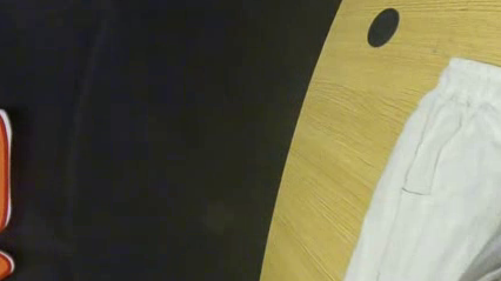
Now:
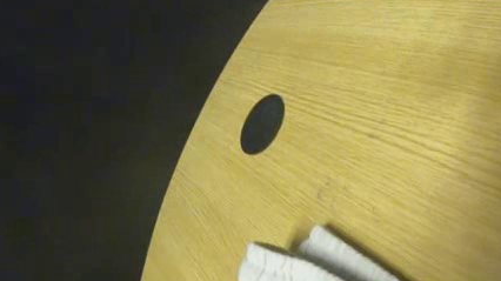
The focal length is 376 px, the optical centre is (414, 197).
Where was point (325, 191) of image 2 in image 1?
[437, 46]
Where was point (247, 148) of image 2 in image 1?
[374, 44]
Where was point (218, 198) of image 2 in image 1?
[354, 82]
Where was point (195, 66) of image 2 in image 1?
[315, 7]
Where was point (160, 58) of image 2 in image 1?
[286, 2]
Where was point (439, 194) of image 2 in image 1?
out of view
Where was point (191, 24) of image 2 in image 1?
out of view
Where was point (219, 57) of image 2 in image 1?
[332, 0]
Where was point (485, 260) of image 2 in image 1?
out of view
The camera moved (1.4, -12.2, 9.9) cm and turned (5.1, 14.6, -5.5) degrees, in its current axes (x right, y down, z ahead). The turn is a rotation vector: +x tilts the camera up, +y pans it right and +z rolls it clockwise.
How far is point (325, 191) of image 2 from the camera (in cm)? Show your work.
Match in image 1: (437, 46)
Lens distortion: too large to triangulate
Depth ≈ 23.7 cm
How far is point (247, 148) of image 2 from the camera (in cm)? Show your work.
Match in image 1: (374, 44)
Lens distortion: too large to triangulate
Depth ≈ 29.9 cm
